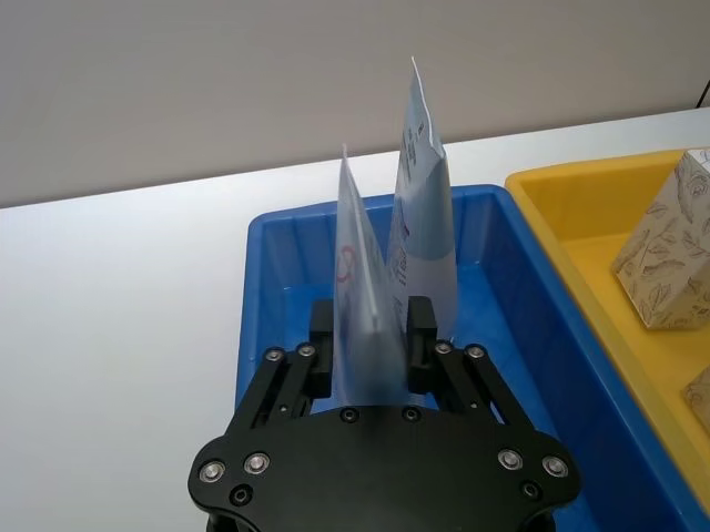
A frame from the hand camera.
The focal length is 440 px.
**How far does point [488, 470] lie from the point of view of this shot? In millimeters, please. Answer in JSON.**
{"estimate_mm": 102}

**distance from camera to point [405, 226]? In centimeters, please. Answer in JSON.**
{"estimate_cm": 19.7}

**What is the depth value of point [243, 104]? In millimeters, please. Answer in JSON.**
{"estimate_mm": 416}

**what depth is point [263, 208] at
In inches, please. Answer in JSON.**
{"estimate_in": 16.5}

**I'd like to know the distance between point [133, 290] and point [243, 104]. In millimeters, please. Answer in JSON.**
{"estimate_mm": 200}

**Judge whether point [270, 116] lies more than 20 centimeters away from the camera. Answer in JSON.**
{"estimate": true}

